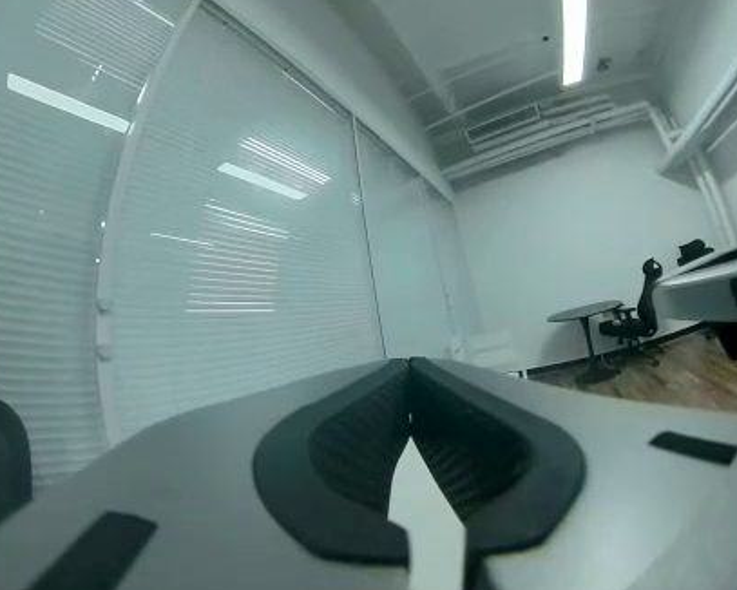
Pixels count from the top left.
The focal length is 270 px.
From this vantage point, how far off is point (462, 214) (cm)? 325.0
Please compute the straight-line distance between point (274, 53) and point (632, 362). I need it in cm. 373.4
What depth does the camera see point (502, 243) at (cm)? 296.0
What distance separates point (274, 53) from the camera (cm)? 94.7
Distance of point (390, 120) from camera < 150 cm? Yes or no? no
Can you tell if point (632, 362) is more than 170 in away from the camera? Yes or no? no
